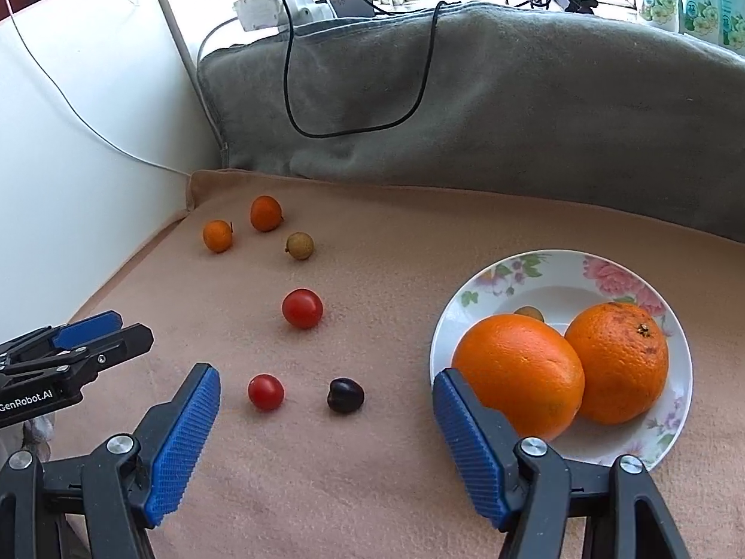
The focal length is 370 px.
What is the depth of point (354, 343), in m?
0.28
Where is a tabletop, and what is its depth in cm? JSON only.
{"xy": [321, 526], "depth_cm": 17.6}
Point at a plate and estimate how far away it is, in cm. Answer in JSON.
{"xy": [560, 270], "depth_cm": 23.4}
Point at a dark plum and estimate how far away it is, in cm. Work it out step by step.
Location: (344, 395)
Edge pixels: (327, 396), (364, 396)
Size in pixels = 364 - 327 = 37 px
Actual size ≈ 2.4 cm
Depth = focal length · actual size / size in pixels = 370 · 2.4 / 37 = 24.0 cm
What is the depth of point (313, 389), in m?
0.25
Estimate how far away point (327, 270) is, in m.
0.35
